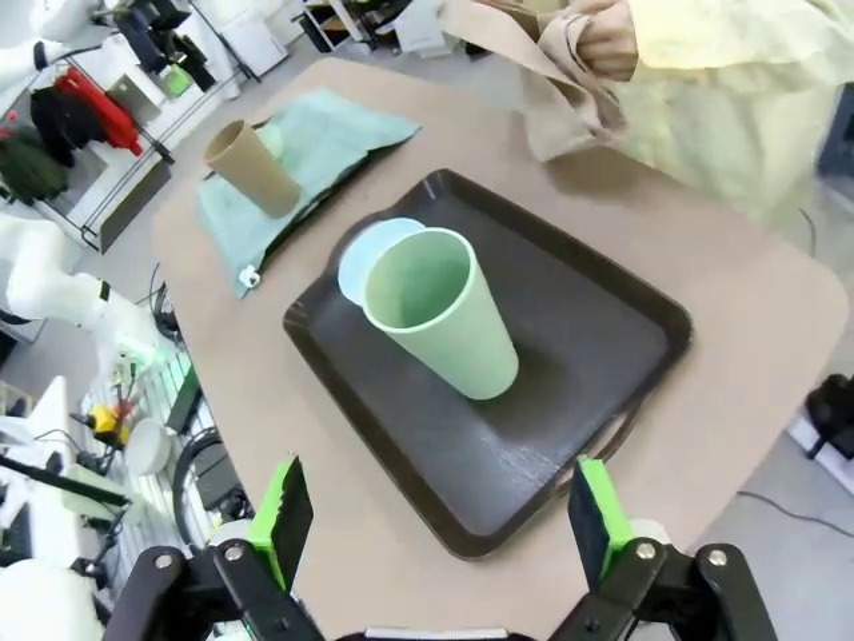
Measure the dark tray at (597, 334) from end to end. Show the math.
Real size ~ 28.4 cm
Edges: (371, 447), (569, 236)
Apparent size = sqrt((569 - 371)**2 + (447 - 236)**2) = 289 px
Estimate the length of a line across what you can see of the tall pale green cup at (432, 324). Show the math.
Real size ~ 7.6 cm
Edges: (395, 340), (492, 299)
Apparent size = sqrt((492 - 395)**2 + (340 - 299)**2) = 105 px
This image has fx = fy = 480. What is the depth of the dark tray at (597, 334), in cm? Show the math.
Distance = focal length * real size / apparent size = 480 * 28.4 / 289 = 47.2 cm
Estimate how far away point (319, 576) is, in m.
0.43
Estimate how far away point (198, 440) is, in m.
0.77
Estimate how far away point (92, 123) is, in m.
2.90
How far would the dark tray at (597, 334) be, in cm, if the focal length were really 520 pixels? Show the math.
Distance = focal length * real size / apparent size = 520 * 28.4 / 289 = 51.1 cm
